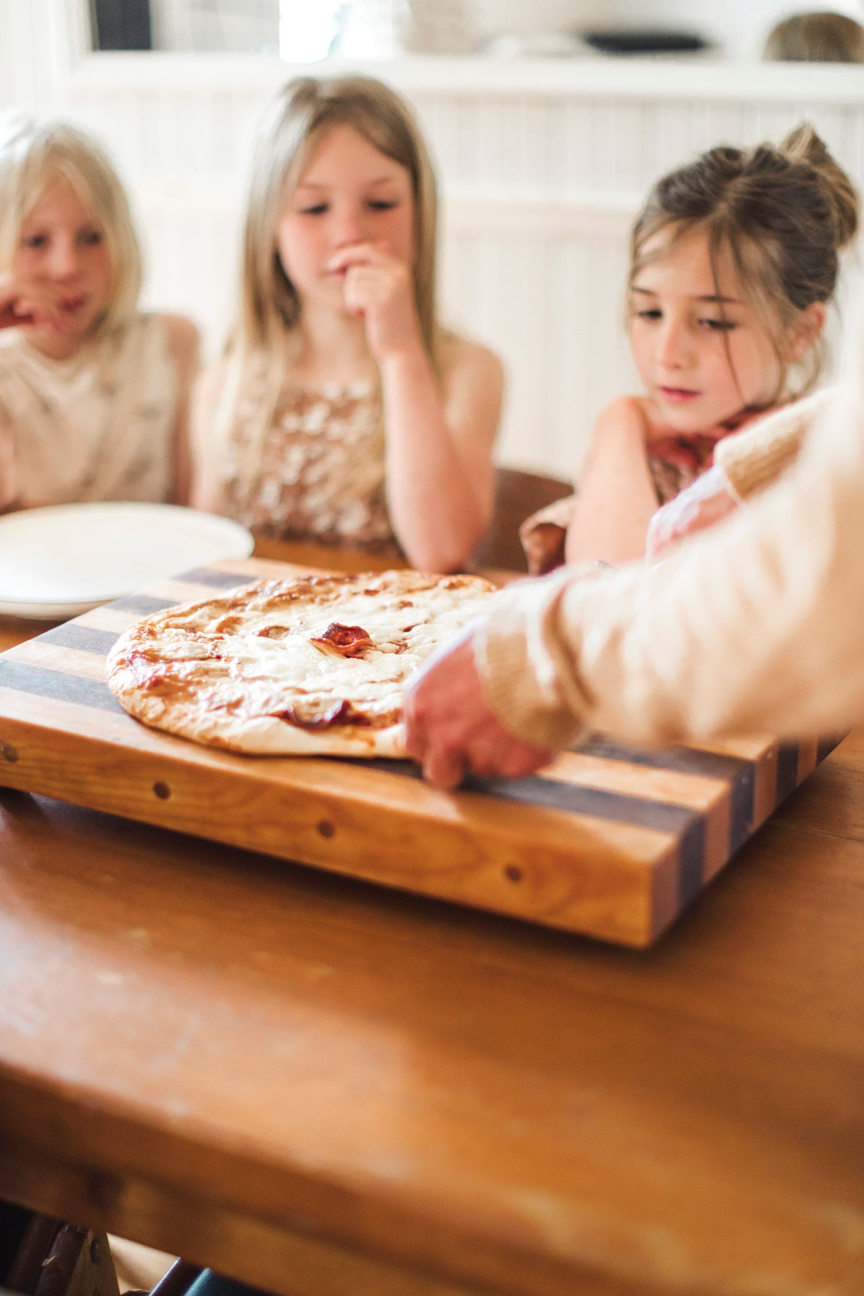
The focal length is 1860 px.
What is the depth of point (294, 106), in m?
1.968
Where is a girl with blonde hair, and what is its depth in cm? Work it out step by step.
Location: (349, 345)
Endpoints: (325, 80), (364, 547)
Size in pixels = √((364 − 325)² + (547 − 80)²) = 469 px
Real size ≈ 50.9 cm
Distance from the camera = focal length × real size / size in pixels = 1860 × 50.9 / 469 = 201.9 cm
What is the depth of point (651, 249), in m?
1.613
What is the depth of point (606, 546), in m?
1.686
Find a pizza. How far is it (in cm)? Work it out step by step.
Location: (292, 660)
Endpoints: (116, 693), (486, 608)
Size in pixels = √((486 − 116)² + (693 − 608)²) = 380 px
Real size ≈ 27.5 cm
Distance from the camera = focal length × real size / size in pixels = 1860 × 27.5 / 380 = 134.6 cm
